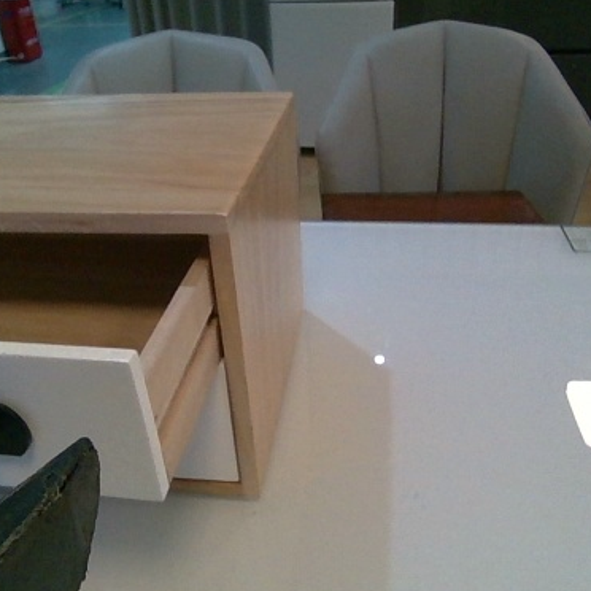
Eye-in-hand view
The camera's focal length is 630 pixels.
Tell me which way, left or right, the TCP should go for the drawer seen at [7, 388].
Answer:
Left
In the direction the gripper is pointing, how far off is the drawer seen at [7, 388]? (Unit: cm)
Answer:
About 13.4 centimeters
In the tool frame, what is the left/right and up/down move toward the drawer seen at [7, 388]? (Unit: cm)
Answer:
Left by 13.1 centimeters; down by 8.3 centimeters
